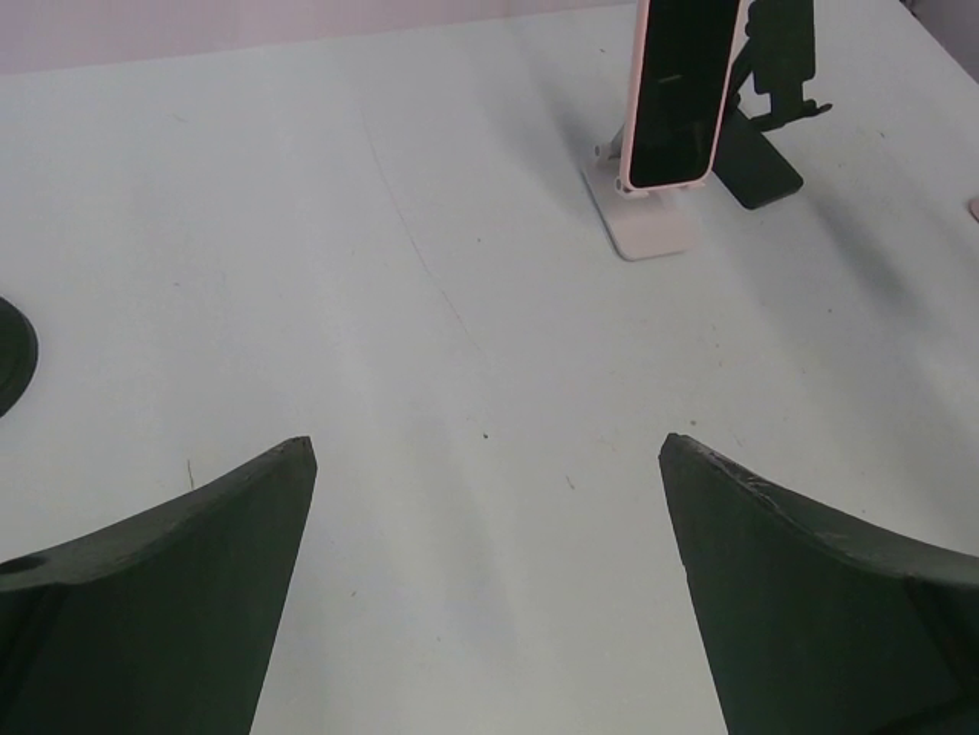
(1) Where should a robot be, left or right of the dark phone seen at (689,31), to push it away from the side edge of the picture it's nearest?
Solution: right
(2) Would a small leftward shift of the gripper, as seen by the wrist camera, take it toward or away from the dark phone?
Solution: away from
